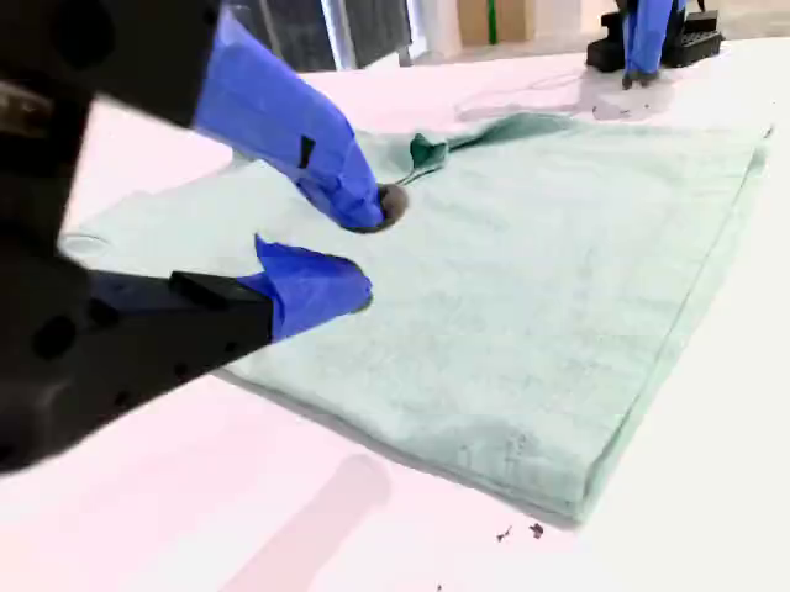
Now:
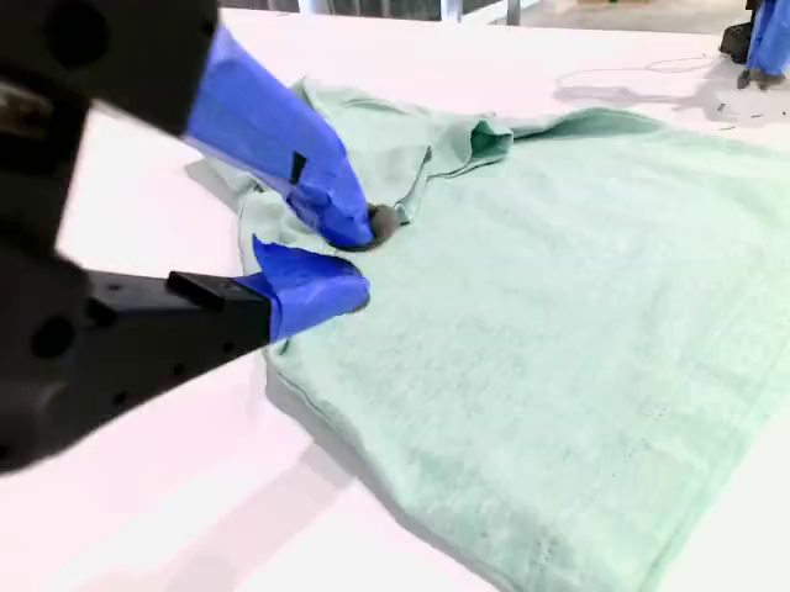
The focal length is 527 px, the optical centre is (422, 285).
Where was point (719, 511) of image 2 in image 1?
[658, 402]
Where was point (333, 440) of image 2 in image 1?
[324, 406]
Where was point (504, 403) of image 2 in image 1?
[469, 353]
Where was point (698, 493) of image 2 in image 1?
[639, 392]
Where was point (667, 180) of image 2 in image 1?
[586, 165]
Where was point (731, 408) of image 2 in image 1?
[659, 326]
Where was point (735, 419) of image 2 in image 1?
[663, 334]
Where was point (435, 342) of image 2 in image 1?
[403, 316]
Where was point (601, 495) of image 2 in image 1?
[560, 405]
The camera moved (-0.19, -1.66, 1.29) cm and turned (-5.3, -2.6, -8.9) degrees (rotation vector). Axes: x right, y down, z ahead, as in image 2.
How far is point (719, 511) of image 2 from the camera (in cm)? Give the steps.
Same point in image 1: (658, 402)
Lens distortion: too large to triangulate
Estimated depth ≈ 8.0 cm
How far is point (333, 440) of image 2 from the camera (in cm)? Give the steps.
Same point in image 1: (324, 406)
Lens distortion: too large to triangulate
Estimated depth ≈ 9.3 cm
